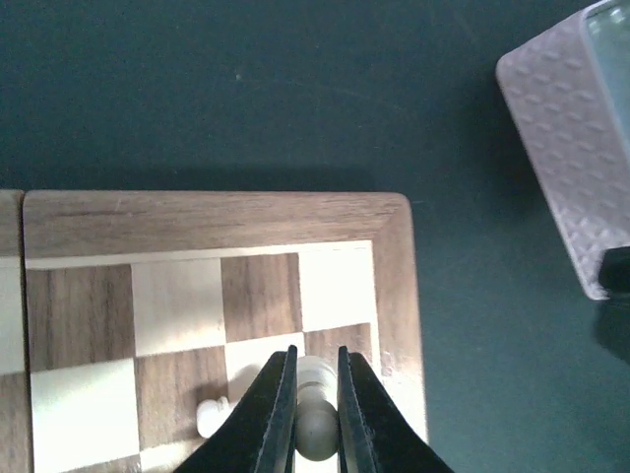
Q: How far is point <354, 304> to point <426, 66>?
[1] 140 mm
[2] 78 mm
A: 1
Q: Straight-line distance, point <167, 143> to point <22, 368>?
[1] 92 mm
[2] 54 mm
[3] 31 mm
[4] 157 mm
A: 1
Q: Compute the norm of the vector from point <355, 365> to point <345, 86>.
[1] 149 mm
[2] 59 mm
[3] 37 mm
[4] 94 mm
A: 1
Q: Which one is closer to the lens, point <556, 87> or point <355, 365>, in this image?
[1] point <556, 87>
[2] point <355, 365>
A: 2
